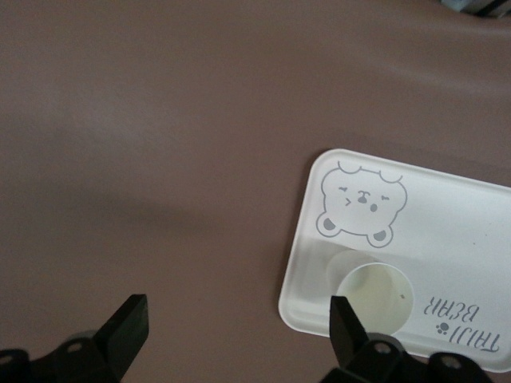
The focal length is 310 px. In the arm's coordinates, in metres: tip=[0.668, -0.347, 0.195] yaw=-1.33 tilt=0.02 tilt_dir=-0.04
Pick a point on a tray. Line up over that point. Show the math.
Tray: pixel (441, 230)
Where the gripper would land: (248, 235)
Offset right in the image ≈ 0.230 m
Offset up in the image ≈ 0.002 m
Image right, in the arm's axes = (cos(yaw), sin(yaw)) = (cos(-1.33), sin(-1.33)) = (0.238, -0.971)
Image up, in the arm's axes = (-sin(yaw), cos(yaw)) = (0.971, 0.238)
Move = offset right · image right + offset up · image up = 0.230 · (0.238, -0.971) + 0.002 · (0.971, 0.238) = (0.057, -0.223) m
Target = tip + move = (0.668, -0.347) + (0.057, -0.223) = (0.725, -0.570) m
Length of the move = √(0.057² + (-0.223)²) = 0.230 m
Lined up before moving (within 0.02 m)? 0.230 ≥ 0.02, so no
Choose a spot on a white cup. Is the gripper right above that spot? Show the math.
White cup: pixel (378, 291)
Where the gripper would land: (248, 235)
Offset right in the image ≈ 0.153 m
Offset up in the image ≈ -0.068 m
Image right, in the arm's axes = (cos(yaw), sin(yaw)) = (cos(-1.33), sin(-1.33)) = (0.238, -0.971)
Image up, in the arm's axes = (-sin(yaw), cos(yaw)) = (0.971, 0.238)
Move = offset right · image right + offset up · image up = 0.153 · (0.238, -0.971) + (-0.068) · (0.971, 0.238) = (-0.030, -0.165) m
Target = tip + move = (0.668, -0.347) + (-0.030, -0.165) = (0.638, -0.512) m
Length of the move = √((-0.030)² + (-0.165)²) = 0.168 m
Lined up (within 0.02 m)? 0.168 ≥ 0.02, so no
